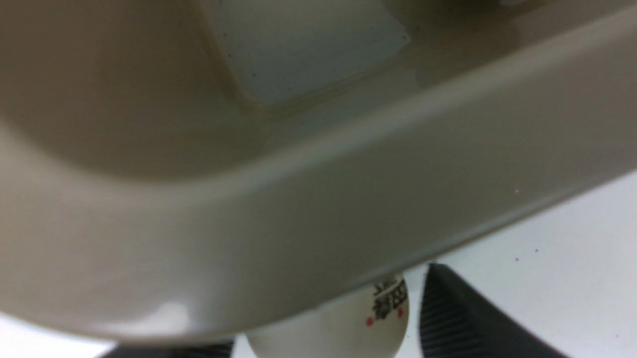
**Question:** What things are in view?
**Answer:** A grey-beige container with a raised rim, a rounded white object with dark and red print, dark gripper parts, and a white surface.

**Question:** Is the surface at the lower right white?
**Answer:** Yes, it's white.

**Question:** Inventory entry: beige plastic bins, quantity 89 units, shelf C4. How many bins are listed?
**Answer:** The entry lists 89 units.

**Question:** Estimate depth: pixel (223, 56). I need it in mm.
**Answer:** 127 millimetres

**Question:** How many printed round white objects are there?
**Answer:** Just one.

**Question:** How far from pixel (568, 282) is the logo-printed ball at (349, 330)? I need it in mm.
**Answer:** 69 millimetres

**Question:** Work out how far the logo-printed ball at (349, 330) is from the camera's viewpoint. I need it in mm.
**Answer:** 119 millimetres

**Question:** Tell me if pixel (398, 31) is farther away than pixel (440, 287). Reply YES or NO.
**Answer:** YES

